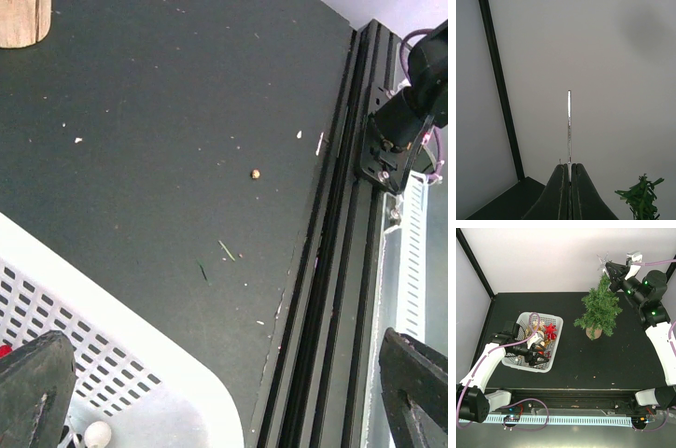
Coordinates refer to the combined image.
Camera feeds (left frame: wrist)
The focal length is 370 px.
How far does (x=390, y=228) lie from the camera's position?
43.4 centimetres

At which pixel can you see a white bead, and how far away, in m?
(97, 434), 0.216 m

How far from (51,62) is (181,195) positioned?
6.81 inches

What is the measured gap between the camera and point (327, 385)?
0.315 metres

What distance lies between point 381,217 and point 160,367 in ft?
1.184

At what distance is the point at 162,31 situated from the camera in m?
0.422

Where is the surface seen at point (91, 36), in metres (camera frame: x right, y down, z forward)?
(-0.135, -0.191, 0.373)

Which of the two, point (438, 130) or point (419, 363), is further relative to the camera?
point (438, 130)

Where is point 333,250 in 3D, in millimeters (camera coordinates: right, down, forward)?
(116, 28, 387)

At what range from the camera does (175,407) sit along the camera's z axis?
0.175m

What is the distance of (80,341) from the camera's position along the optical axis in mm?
180

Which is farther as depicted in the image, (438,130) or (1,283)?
(438,130)

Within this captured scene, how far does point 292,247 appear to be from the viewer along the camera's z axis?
14.37 inches

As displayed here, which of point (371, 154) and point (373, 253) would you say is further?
point (371, 154)

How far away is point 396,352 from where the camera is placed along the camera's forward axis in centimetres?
8.6

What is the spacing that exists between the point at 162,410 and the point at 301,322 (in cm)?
18.5

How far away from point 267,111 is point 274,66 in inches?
3.58

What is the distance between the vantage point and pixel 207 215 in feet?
1.111
